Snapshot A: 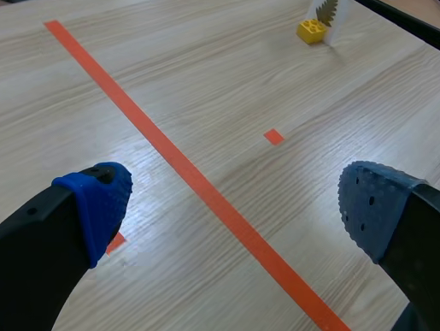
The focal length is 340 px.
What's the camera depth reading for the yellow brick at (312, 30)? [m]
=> 0.524 m
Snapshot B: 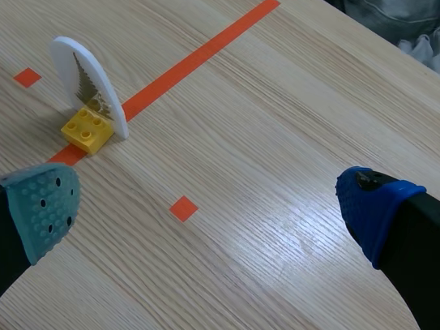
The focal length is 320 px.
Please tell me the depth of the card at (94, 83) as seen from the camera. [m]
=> 0.265 m
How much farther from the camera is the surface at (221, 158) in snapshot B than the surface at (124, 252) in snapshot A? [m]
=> 0.058 m
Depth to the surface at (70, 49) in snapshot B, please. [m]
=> 0.245 m
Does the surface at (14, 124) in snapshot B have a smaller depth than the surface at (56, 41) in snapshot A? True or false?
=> True
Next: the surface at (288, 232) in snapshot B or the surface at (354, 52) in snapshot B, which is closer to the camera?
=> The surface at (288, 232) in snapshot B
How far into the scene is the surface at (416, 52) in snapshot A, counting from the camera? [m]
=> 0.576 m
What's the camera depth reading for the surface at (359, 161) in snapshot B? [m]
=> 0.365 m
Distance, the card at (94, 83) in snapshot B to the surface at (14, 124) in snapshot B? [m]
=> 0.122 m
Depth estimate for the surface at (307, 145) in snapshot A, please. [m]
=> 0.397 m
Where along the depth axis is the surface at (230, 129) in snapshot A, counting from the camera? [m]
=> 0.390 m
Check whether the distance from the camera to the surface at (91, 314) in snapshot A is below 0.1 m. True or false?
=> False
